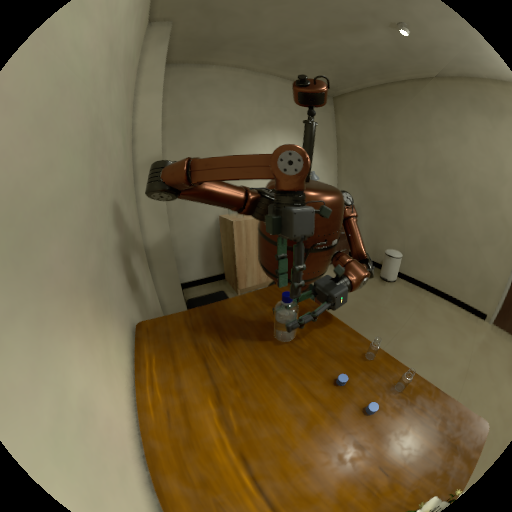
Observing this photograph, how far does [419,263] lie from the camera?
1.78 metres

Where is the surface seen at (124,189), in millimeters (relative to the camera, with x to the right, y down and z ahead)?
(-631, -319, 722)

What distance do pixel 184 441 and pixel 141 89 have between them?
66.68 inches

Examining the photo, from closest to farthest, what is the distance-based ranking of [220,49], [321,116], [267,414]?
[267,414], [220,49], [321,116]

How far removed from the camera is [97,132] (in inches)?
12.88

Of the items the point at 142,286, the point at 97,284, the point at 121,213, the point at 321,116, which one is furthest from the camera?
the point at 321,116

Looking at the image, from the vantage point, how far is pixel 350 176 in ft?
8.16

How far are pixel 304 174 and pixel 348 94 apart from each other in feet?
10.25

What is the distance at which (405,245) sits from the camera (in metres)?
1.94

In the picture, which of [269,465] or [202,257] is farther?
[202,257]

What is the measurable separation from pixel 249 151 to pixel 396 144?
1898 mm

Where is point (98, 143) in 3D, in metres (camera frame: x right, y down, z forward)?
(-0.461, -0.329, 0.350)

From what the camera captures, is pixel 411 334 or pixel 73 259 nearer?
pixel 73 259

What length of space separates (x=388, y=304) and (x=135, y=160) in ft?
8.31

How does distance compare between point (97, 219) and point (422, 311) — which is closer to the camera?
point (97, 219)

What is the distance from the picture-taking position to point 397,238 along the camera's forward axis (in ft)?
6.67

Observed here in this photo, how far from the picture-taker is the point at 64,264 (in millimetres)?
198

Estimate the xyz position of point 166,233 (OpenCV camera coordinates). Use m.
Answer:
(-0.618, -0.155, 1.208)

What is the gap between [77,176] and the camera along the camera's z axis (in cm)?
25.1

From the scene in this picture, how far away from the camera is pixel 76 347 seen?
0.17 m

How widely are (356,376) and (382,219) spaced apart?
2512mm

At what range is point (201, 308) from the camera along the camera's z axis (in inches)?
24.83

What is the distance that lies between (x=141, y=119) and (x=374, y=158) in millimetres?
2687
